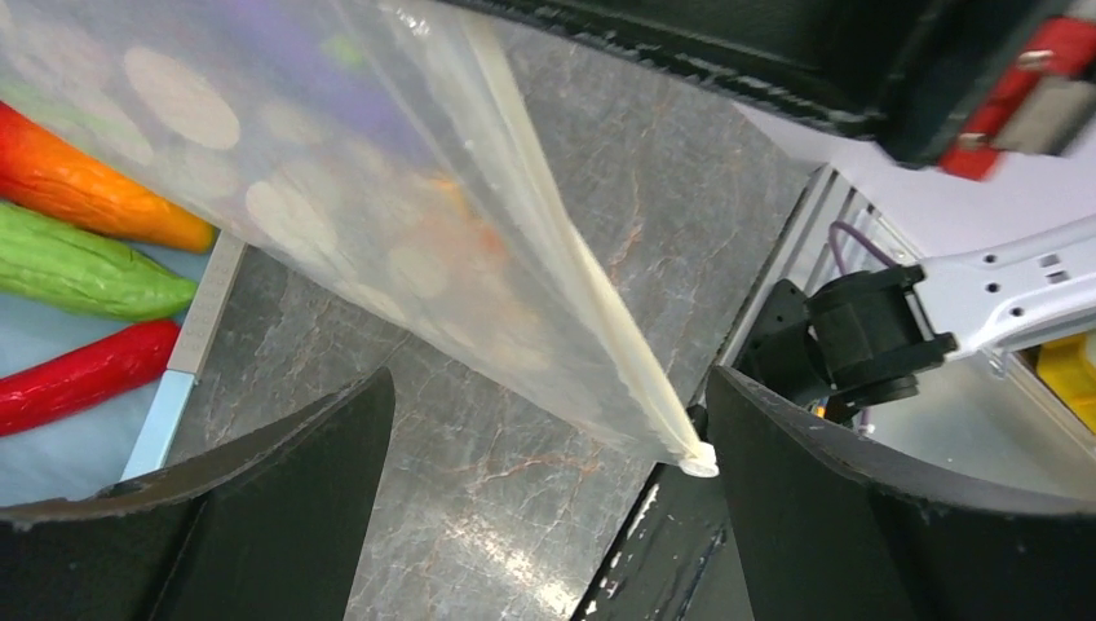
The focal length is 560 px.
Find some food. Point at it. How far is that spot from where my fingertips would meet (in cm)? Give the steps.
Where the fingertips would meet: pixel (549, 382), depth ~ 14.9 cm
Food: pixel (74, 271), depth ~ 26.4 cm
Forward = object depth - fingertip depth = 26.4 - 14.9 = 11.5 cm
Right of the fingertips ~ -22.9 cm
Down from the fingertips ~ -3.8 cm
Total distance = sqrt(forward**2 + right**2 + down**2) = sqrt(11.5**2 + (-22.9)**2 + (-3.8)**2) = 25.9 cm
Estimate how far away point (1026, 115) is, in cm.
6.7
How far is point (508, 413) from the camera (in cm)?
37.2
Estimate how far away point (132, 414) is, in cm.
28.4
